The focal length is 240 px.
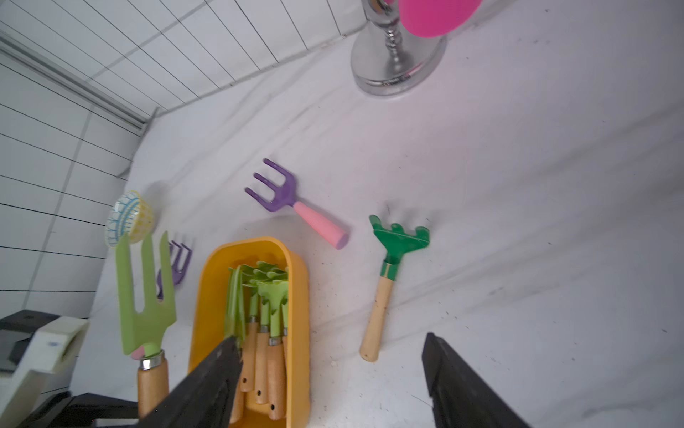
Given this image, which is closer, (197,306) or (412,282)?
(412,282)

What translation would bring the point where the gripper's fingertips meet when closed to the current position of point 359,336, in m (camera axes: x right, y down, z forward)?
(0.032, 0.092, 0.206)

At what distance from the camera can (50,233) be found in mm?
570

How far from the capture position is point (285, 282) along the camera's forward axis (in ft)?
1.11

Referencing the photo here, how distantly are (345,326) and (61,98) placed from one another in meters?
0.87

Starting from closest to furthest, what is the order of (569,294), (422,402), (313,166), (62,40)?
(569,294)
(422,402)
(313,166)
(62,40)

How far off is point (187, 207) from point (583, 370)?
2.125 ft

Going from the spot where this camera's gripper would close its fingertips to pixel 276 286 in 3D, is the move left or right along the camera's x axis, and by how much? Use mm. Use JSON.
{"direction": "left", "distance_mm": 85}

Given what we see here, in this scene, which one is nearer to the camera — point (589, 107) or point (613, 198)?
point (613, 198)

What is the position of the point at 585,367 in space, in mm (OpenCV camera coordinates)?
(226, 128, 214)

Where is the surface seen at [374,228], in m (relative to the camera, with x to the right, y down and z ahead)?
(0.053, 0.018, 0.319)

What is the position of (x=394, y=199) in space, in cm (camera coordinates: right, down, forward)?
(8.3, -1.9, 33.2)

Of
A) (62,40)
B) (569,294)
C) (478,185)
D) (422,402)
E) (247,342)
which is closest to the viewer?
(569,294)

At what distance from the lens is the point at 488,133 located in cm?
30.4

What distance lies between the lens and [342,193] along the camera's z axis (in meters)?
0.37

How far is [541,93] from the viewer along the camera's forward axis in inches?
11.45

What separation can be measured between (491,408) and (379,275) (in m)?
0.25

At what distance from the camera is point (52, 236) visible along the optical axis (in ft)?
1.88

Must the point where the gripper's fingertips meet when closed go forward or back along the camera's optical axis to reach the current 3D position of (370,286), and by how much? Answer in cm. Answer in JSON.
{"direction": "forward", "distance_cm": 21.7}

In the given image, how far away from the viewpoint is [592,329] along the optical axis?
21.8 cm

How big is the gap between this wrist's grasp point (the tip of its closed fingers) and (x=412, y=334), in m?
0.22

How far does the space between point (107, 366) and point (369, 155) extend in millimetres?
654

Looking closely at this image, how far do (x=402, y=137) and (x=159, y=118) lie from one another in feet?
2.40

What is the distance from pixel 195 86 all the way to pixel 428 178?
0.62m

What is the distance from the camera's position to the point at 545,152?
0.27 metres

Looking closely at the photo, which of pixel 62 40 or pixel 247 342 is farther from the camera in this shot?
pixel 62 40

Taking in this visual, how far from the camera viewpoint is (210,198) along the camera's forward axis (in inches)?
19.84
